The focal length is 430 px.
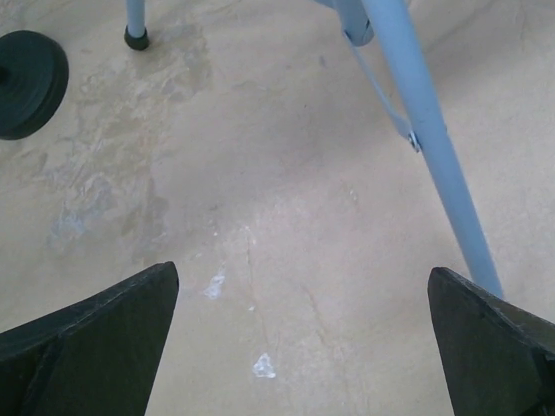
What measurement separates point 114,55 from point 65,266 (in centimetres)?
19.7

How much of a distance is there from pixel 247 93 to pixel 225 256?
0.134 meters

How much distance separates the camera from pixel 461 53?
30.0cm

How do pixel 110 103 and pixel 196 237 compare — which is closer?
pixel 196 237

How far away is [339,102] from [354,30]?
62mm

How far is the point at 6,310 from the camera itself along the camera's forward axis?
40.3cm

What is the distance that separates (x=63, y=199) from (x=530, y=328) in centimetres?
40.3

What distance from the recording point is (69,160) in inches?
16.21

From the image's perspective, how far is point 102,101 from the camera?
41.2cm

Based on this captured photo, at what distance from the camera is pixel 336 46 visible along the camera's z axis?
1.107 feet

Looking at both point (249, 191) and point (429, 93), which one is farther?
point (249, 191)

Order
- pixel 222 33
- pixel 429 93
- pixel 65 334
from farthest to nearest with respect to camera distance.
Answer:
pixel 222 33 > pixel 429 93 > pixel 65 334

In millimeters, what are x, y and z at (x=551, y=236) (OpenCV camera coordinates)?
(175, 18, 258)

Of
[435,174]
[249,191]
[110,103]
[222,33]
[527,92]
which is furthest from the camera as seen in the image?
[110,103]

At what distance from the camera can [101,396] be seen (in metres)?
0.102

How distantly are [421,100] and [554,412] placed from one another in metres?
0.119

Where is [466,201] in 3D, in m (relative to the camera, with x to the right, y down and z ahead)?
(0.086, -0.003, 0.188)

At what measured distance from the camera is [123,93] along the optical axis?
1.329 feet

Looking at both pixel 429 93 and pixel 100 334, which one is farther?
pixel 429 93

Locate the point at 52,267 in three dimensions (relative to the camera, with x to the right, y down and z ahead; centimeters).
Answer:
(-19.3, 5.1, 39.5)

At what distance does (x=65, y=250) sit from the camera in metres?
0.393

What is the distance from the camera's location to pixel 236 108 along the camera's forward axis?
0.359 metres

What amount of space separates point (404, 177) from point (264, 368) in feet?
0.551
